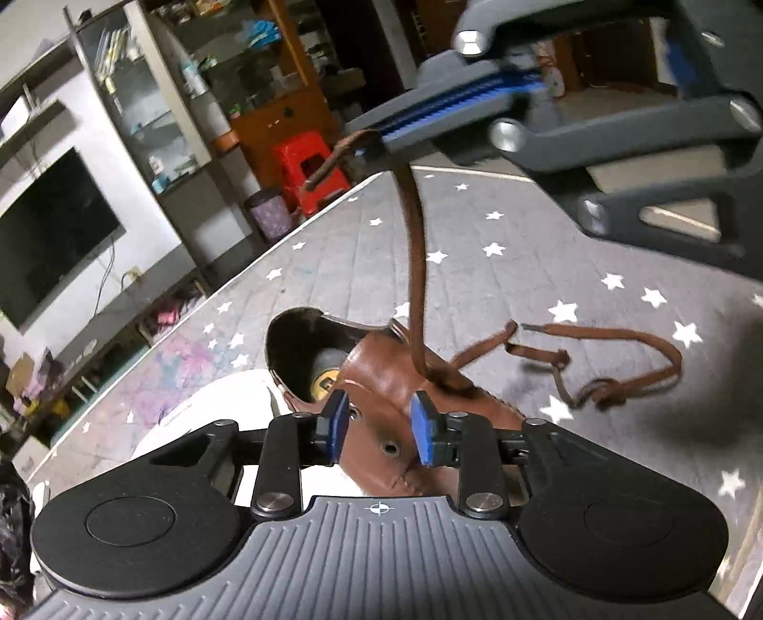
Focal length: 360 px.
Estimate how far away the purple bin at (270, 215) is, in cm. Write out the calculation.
Actual span ~ 21.2 cm
Edge pixels: (255, 223), (286, 204)
Apparent span = sqrt((286 - 255)**2 + (223 - 204)**2) = 36 px
Depth = focal length * actual span / apparent span = 360 * 21.2 / 36 = 212.0 cm
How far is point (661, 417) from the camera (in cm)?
18.7
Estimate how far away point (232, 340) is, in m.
0.419
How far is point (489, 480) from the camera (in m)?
0.072
